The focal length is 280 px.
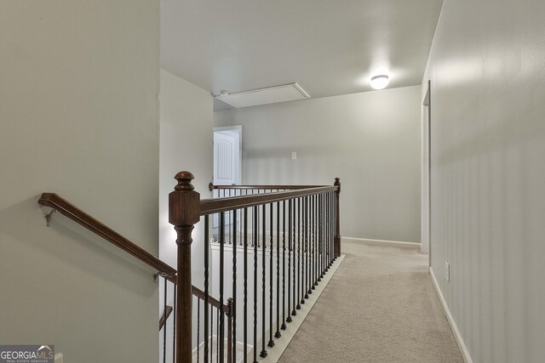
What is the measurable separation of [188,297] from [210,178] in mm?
3544

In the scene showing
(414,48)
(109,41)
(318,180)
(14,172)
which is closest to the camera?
(14,172)

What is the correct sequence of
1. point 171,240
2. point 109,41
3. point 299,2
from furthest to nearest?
1. point 171,240
2. point 299,2
3. point 109,41

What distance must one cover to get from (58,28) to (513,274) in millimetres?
1908

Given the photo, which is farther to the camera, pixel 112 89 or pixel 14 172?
pixel 112 89

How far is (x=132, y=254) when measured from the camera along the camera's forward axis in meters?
1.35

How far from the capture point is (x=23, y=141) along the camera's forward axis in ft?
3.36

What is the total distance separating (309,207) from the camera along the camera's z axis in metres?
2.45

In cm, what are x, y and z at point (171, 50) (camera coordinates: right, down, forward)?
(-108, -140, 295)

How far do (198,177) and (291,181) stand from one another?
1554 mm

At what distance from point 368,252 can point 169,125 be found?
304 cm

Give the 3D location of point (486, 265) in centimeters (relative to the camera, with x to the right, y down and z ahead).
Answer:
(89, 35, 114)

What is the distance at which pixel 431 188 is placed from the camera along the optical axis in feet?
8.48

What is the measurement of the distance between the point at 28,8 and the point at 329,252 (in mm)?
2861

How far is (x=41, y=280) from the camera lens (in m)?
1.08

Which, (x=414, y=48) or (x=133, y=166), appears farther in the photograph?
(x=414, y=48)

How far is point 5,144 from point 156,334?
1.19 m

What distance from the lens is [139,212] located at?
1.48m

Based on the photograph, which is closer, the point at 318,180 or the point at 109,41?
the point at 109,41

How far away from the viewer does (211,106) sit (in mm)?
4379

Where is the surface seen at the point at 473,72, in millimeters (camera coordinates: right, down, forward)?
(953, -516, 1307)

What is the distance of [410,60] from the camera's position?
3074 mm

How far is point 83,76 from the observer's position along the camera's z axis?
3.96 ft
